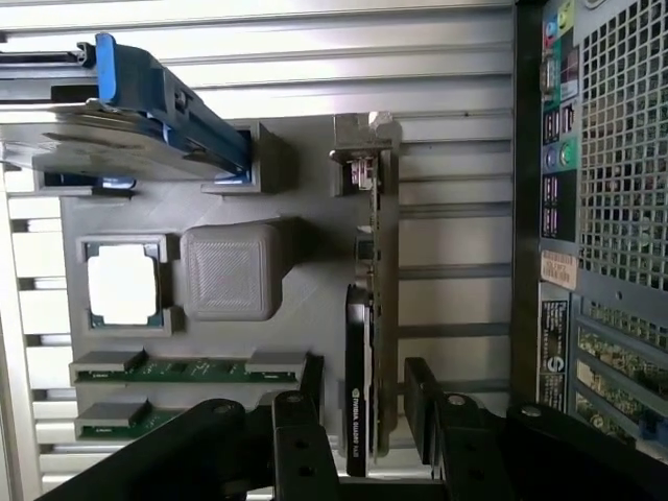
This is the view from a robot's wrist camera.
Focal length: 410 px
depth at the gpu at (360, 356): 19.1 cm
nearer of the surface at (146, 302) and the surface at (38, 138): The surface at (38, 138)
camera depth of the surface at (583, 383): 24.1 cm
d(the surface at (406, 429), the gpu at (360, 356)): 11.9 cm
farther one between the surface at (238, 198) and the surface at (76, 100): The surface at (238, 198)
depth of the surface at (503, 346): 27.0 cm
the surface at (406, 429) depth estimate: 27.9 cm
